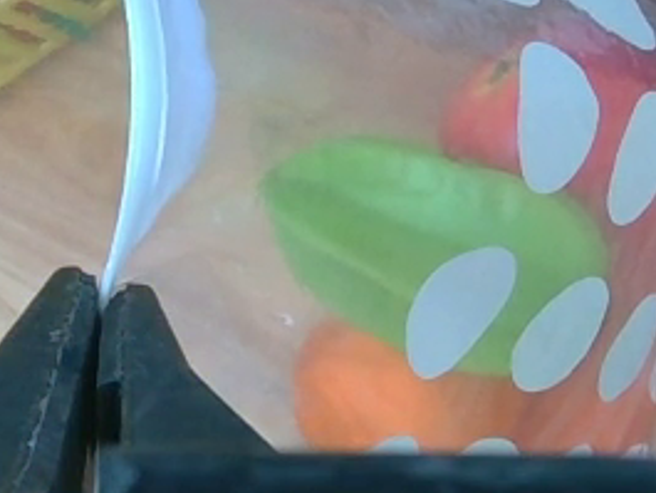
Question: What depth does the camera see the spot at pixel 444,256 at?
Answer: 191 millimetres

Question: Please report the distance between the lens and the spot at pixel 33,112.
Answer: 437 millimetres

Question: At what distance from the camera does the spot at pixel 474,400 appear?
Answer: 211 millimetres

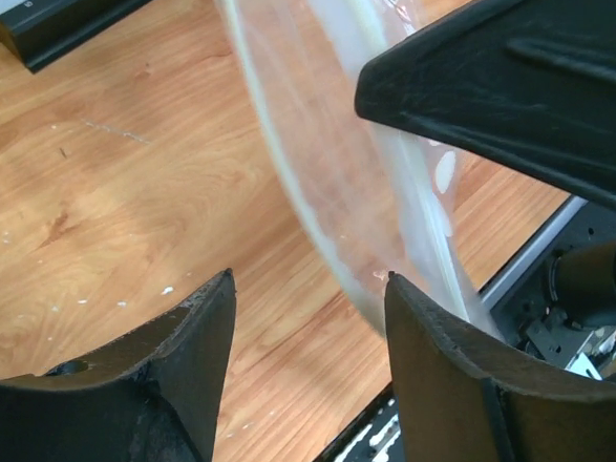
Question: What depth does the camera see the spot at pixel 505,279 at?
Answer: 347 millimetres

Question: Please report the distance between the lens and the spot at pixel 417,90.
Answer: 104 millimetres

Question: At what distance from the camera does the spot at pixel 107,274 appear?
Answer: 265 millimetres

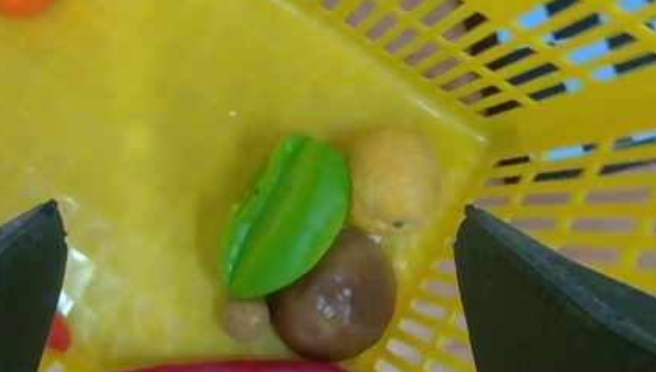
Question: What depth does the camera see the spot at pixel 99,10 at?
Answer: 389 millimetres

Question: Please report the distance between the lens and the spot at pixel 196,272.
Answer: 395 millimetres

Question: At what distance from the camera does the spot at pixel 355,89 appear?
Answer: 425 millimetres

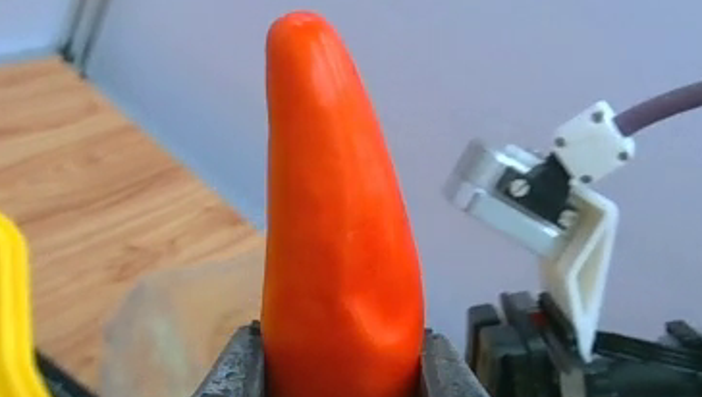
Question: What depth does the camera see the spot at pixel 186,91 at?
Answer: 922 millimetres

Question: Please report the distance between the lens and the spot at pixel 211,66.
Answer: 898 millimetres

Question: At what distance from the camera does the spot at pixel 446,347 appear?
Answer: 133 millimetres

